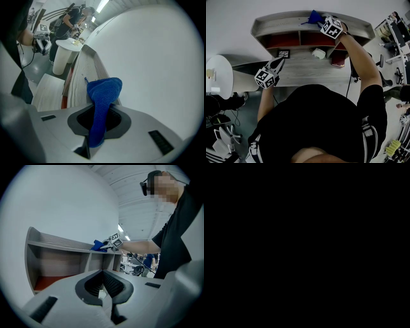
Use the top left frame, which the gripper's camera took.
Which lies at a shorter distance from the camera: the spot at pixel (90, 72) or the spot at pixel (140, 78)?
the spot at pixel (140, 78)
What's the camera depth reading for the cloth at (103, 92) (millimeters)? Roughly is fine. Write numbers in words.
ninety-eight millimetres
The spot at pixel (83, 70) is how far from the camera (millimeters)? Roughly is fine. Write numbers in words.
one hundred ninety-five millimetres
